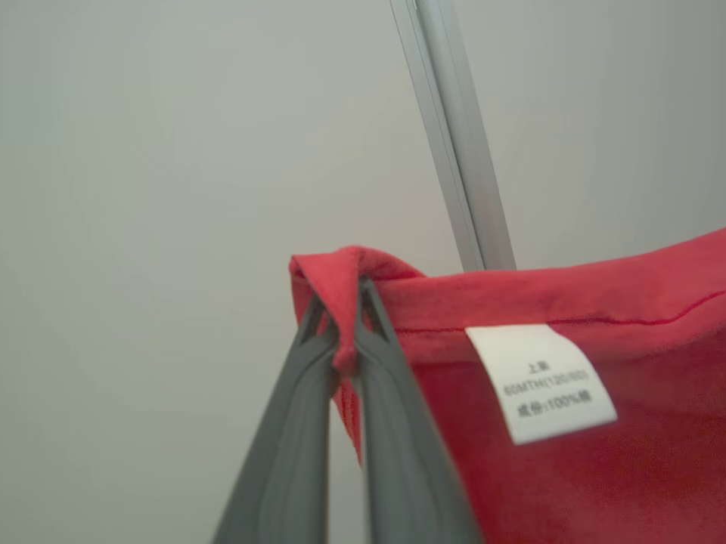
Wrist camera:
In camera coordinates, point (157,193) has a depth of 36.1 cm.
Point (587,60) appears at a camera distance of 44.4 cm.
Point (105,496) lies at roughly 38.0 cm from the camera.
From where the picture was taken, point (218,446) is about 40.1 cm away.
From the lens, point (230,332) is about 38.8 cm away.
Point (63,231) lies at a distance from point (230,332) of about 18.7 cm.
